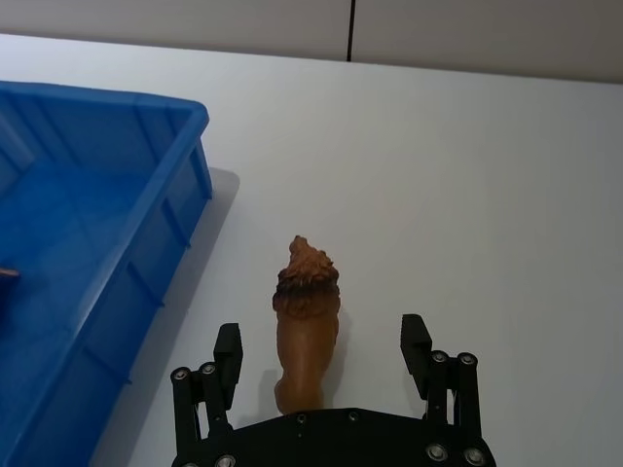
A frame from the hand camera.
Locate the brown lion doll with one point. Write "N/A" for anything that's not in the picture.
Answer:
(307, 321)
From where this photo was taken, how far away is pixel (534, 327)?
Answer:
23.5 cm
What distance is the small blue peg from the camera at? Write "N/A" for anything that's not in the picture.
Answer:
N/A
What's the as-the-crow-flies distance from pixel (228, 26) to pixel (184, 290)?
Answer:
31.4 cm
